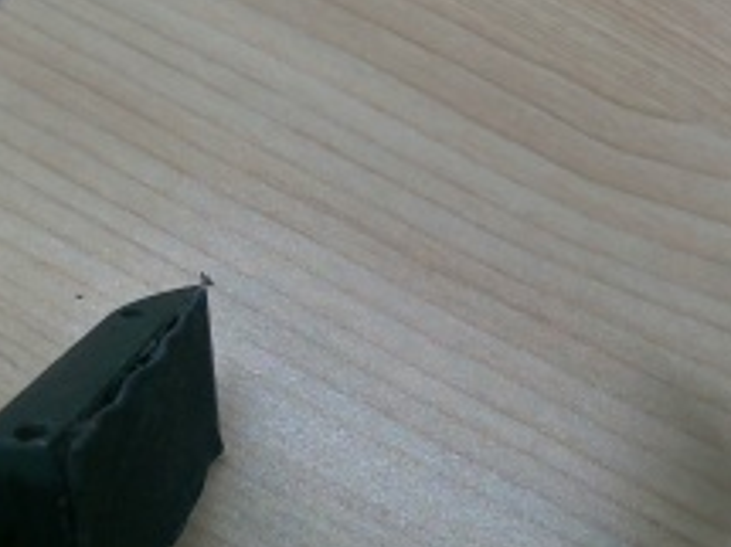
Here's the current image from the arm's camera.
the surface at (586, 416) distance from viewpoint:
4.2 in
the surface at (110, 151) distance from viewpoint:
4.9 in
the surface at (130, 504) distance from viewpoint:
2.7 in
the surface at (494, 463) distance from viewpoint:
4.1 in
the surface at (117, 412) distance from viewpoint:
2.6 in
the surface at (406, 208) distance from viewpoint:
4.8 in
